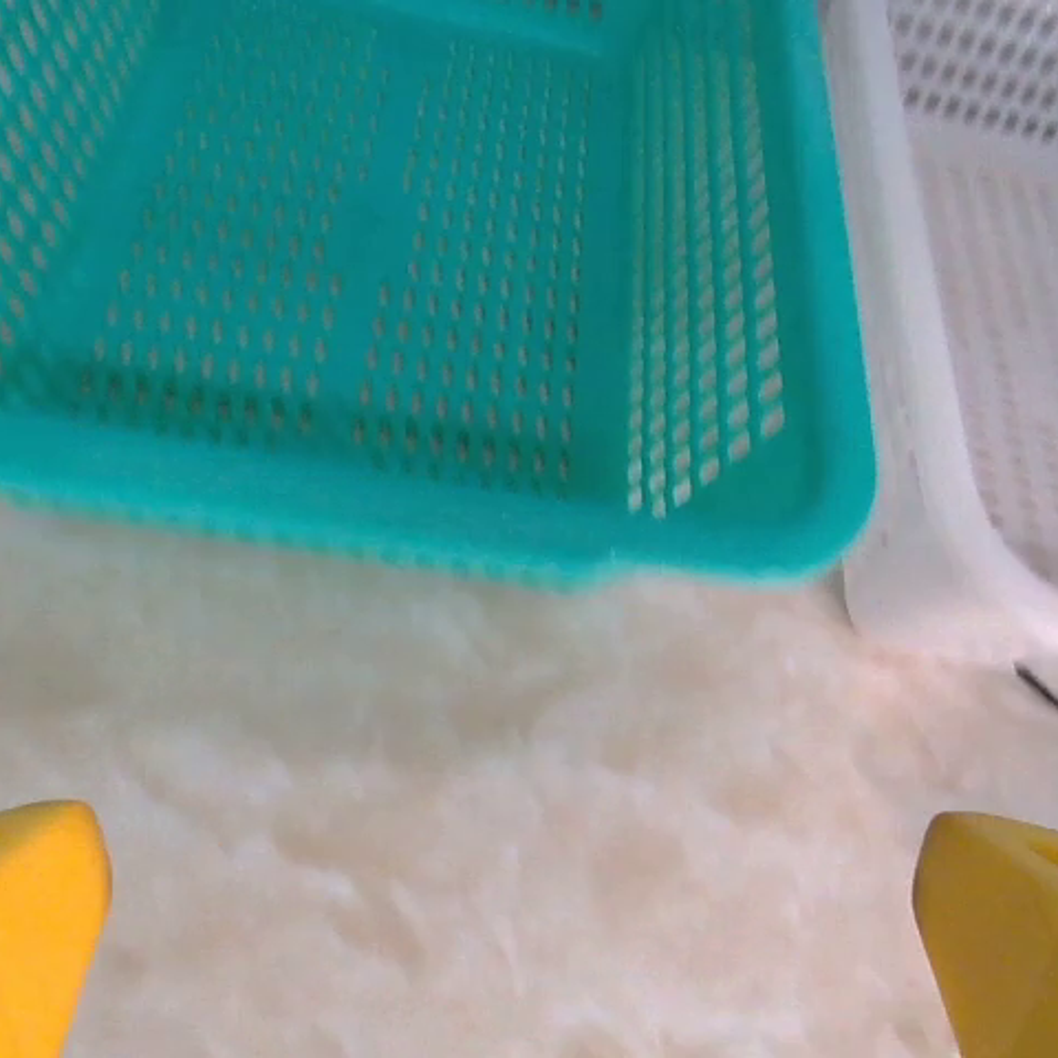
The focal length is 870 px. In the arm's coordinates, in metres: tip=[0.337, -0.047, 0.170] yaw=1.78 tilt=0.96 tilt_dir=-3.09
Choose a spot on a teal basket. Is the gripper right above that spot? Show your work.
Teal basket: pixel (470, 285)
Spot straight below the gripper: (374, 937)
Offset right in the picture ≈ 0.018 m
Offset up in the picture ≈ 0.224 m
Picture right, in the arm's axes = (cos(yaw), sin(yaw)) = (cos(1.78), sin(1.78)) = (-0.208, 0.978)
Picture up, in the arm's axes = (-sin(yaw), cos(yaw)) = (-0.978, -0.208)
Move = offset right * picture right + offset up * picture up = 0.018 * (-0.208, 0.978) + 0.224 * (-0.978, -0.208) = (-0.223, -0.029) m
Goal = tip + move = (0.337, -0.047) + (-0.223, -0.029) = (0.114, -0.076) m
Distance to move = sqrt((-0.223)^2 + (-0.029)^2) = 0.225 m
Lined up (within 0.02 m)? 0.225 >= 0.02, so no
